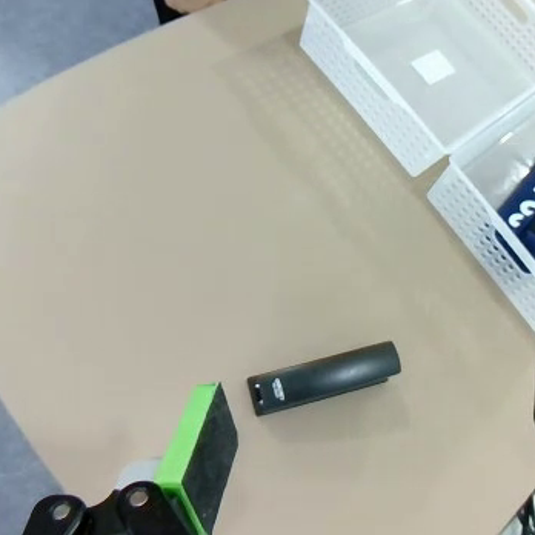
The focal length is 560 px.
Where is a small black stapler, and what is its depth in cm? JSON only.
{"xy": [323, 377], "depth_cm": 41.6}
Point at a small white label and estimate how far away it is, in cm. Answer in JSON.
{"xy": [432, 69], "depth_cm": 63.8}
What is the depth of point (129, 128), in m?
0.490
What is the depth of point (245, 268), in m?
0.476
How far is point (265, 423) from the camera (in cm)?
43.0
